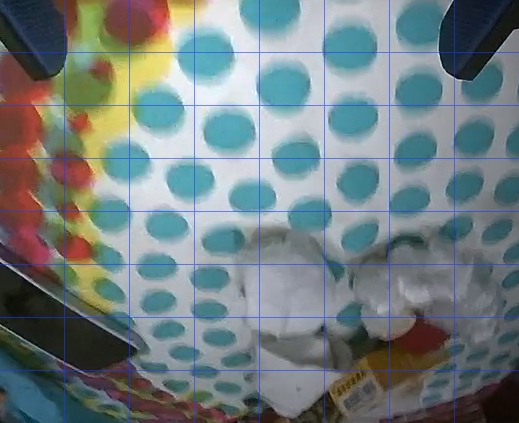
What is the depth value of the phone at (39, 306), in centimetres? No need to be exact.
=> 27
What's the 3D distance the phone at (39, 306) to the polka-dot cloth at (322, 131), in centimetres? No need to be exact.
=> 22
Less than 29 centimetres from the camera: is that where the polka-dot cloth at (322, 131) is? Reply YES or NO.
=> YES.
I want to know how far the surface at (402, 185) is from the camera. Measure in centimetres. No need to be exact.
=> 23
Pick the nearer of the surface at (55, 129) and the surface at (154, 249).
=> surface at (55, 129)
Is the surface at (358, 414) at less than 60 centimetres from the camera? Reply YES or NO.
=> YES.
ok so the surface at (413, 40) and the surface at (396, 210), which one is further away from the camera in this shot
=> surface at (396, 210)
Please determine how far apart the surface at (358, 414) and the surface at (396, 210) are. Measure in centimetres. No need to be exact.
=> 16
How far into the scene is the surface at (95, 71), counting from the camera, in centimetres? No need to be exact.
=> 18
